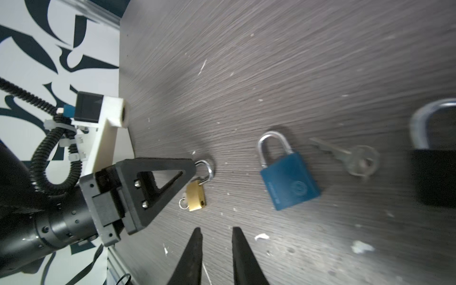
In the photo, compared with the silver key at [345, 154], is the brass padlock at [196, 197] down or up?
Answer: down
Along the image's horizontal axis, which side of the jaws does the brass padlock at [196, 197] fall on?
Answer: left
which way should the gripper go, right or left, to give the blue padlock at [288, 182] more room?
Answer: left
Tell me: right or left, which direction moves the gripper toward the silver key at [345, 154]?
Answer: right
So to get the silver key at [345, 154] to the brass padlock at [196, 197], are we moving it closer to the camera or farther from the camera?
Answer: farther
